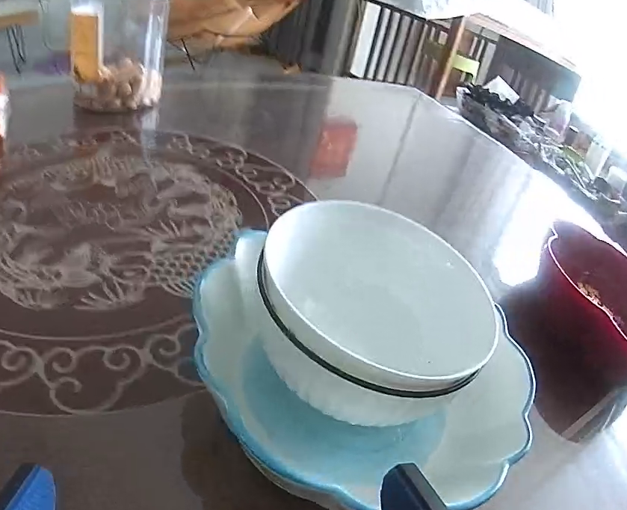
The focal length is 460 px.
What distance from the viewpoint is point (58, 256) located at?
270 millimetres

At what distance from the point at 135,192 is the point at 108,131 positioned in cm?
12.7

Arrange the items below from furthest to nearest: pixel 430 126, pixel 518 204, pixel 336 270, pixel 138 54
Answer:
pixel 430 126, pixel 518 204, pixel 138 54, pixel 336 270

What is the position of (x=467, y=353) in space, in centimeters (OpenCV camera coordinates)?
(7.0, 4.0, 19.4)

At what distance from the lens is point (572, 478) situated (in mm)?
240

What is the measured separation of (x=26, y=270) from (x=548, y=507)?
1.171 ft

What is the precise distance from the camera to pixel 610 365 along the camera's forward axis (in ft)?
0.996

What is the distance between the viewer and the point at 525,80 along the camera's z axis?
2986 mm

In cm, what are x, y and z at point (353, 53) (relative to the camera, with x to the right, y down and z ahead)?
(27.4, -115.6, 246.5)

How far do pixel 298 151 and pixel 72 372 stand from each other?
335 millimetres

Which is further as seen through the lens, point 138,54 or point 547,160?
point 547,160

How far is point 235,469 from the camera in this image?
19.2 centimetres

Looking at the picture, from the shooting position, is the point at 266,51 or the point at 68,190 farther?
the point at 266,51

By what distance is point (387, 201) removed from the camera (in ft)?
1.441

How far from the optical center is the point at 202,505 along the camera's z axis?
0.569 ft

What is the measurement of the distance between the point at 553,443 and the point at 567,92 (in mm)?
3219

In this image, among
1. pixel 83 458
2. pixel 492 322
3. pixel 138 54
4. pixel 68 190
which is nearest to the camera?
pixel 83 458

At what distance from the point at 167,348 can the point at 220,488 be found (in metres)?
0.086

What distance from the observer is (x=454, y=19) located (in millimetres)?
1841

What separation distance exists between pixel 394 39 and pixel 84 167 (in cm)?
225.1

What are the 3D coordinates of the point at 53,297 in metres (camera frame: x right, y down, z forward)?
(-0.153, 0.021, 0.241)

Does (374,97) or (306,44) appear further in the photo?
(306,44)

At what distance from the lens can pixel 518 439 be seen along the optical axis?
0.189m
